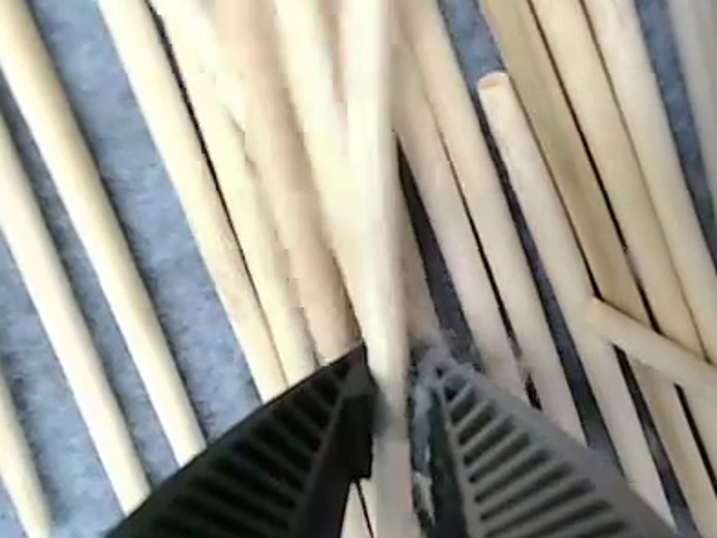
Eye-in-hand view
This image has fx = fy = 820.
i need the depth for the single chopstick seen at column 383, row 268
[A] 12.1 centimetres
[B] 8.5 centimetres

A

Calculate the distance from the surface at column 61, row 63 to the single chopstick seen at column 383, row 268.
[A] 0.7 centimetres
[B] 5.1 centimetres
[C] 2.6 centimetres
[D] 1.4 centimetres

B

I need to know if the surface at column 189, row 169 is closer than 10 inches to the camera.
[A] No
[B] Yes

B

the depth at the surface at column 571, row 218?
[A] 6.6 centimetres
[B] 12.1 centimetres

B

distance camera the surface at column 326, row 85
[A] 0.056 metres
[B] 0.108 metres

B

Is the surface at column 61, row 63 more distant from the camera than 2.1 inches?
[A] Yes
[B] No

A

